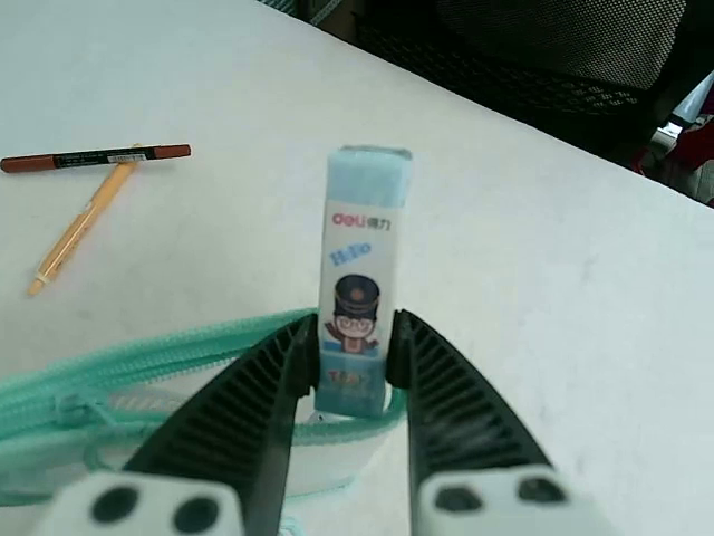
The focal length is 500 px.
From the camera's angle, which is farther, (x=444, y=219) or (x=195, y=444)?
(x=444, y=219)

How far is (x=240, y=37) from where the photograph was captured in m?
0.440

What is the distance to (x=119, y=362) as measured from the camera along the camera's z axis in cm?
15.9

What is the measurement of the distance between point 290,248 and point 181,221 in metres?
0.079

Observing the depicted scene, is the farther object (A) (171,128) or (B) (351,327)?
(A) (171,128)

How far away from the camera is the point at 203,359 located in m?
0.162

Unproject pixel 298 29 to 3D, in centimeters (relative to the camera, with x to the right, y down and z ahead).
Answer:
(-6.2, -21.4, 45.2)

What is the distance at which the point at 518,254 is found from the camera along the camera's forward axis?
1.244ft

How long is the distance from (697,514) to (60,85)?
0.543 meters

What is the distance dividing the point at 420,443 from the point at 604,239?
0.351m

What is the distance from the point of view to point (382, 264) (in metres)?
0.131

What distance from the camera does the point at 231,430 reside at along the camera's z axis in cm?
9.5

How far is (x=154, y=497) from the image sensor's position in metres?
0.076

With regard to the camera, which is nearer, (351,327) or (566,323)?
(351,327)

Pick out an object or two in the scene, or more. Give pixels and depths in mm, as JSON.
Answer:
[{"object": "blue eraser", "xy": [363, 269], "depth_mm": 132}, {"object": "reddish-brown pen", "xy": [95, 156], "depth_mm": 356}, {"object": "yellow pencil", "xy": [84, 223], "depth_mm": 342}]

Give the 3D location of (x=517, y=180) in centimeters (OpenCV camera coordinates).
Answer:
(12.1, -7.1, 40.9)

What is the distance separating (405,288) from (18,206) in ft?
0.895

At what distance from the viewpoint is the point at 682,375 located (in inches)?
13.87
